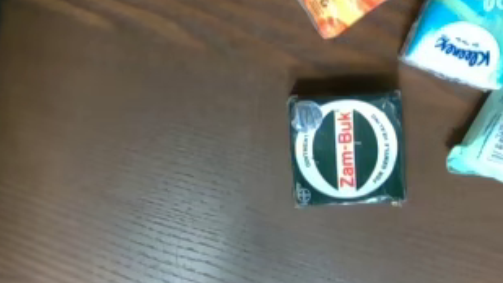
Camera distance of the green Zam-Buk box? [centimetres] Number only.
29.3
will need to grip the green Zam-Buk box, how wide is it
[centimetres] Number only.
6.0
